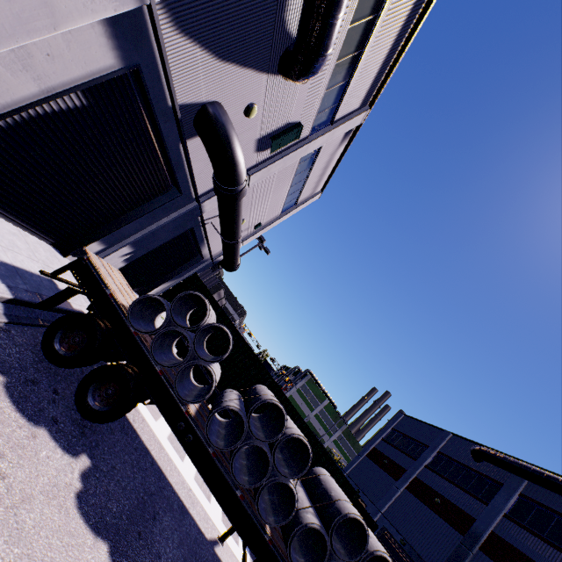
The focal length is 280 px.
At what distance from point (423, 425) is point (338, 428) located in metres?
49.2

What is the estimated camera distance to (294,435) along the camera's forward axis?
19.6 ft

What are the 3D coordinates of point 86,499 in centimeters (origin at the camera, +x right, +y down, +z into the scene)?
(-294, 329, 424)

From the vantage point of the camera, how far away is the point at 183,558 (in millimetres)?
5422

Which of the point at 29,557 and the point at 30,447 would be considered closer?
the point at 29,557

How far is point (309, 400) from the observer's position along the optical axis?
75188mm

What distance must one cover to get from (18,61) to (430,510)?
3226 centimetres

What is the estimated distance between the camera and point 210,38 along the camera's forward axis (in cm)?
614

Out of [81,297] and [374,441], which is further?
[374,441]

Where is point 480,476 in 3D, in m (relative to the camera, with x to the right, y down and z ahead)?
(15.67, 15.33, 22.05)

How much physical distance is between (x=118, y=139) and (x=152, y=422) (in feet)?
25.4

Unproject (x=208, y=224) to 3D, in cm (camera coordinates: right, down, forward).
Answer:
(-367, -287, 1425)

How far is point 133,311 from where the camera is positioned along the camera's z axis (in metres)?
6.12

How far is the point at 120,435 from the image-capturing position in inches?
243

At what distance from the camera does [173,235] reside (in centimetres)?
1290

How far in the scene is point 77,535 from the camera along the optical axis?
374cm

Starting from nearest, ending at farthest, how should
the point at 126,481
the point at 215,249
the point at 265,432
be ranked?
the point at 126,481
the point at 265,432
the point at 215,249

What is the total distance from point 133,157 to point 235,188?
3021mm

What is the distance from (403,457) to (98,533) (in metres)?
32.7

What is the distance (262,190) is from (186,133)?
7.07 m

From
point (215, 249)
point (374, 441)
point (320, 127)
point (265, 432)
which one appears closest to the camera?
point (265, 432)

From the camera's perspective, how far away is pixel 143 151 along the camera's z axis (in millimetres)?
8031
